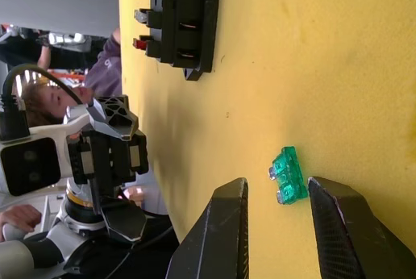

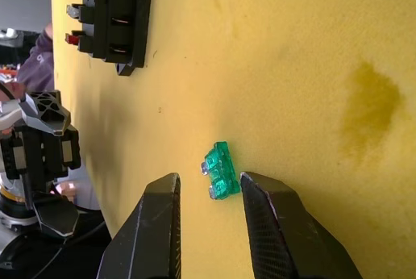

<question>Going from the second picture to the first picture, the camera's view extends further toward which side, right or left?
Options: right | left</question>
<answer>left</answer>
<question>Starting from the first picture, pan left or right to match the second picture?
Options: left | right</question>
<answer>right</answer>
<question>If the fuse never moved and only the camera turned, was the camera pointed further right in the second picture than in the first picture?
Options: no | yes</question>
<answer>yes</answer>
